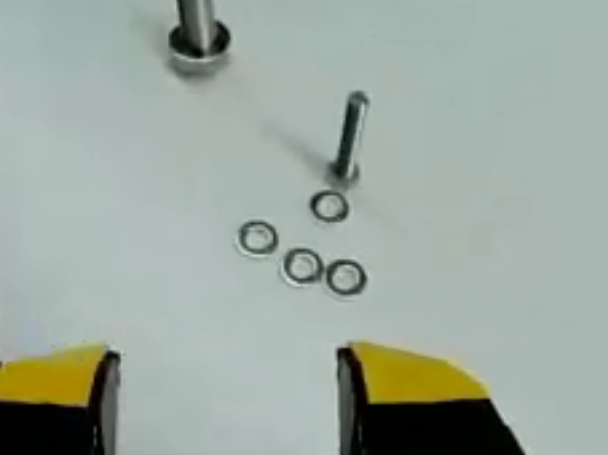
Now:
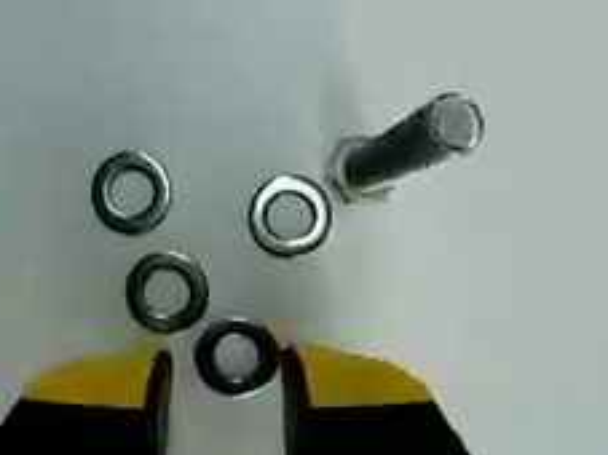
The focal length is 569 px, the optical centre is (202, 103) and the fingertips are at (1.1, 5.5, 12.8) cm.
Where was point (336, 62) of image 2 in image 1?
[300, 144]
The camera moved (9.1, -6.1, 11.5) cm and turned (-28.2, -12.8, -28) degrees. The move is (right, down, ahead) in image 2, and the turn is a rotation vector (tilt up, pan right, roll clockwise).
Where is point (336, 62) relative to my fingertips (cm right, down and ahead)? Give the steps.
Match in image 1: (300, 144)
Lens distortion: small
Corrected for the turn = (300, 144) rotated by (28.2, 12.8, 28) degrees = (486, -62)
Shift in x = 486 − 336 = 150 px
Pixels from centre = 486 − 202 = 284 px
Depth = (focal length × move right − pixels from centre × move ahead) / shift = (569 × 9.1 − 284 × 11.5) / 150 = (5177.9 − 3266) / 150 = 1911.9 / 150 = 12.7 cm
Right of the camera = (x − centre x) × depth / focal length = (336 − 202) × 12.7 / 569 = 3.0 cm
Down from the camera = (y − centre y) × depth / focal length = (62 − 103) × 12.7 / 569 = -0.9 cm
Offset = (right, down, depth) − fingertips = (3.0, -0.9, 12.7) − (1.1, 5.5, 12.8) = (1.9, -6.4, -0.1) cm
Would the fingertips close on that exact spot? no
